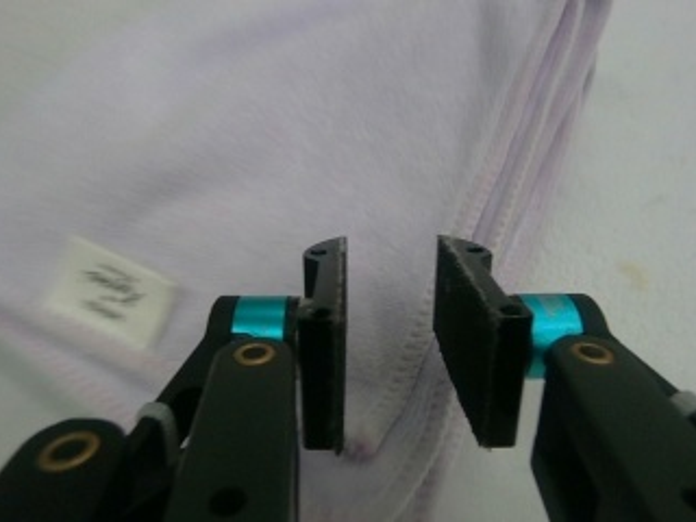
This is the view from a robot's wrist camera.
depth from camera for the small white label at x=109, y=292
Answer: 163 mm.
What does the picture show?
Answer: The picture shows an open black gripper over a pale lavender fabric on a light surface.
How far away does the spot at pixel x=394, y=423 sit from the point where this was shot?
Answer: 113 mm.
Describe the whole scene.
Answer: A pale lavender cloth with stitched edges and a small printed tag lies on a whitish surface. Two black gripper jaws with shiny teal bands on their arms reach in from the bottom, held open above the cloth.
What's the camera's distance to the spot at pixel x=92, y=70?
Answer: 239 mm.
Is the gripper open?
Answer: Yes, there is a gap between its two jaws.
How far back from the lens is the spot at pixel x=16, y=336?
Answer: 158 mm.
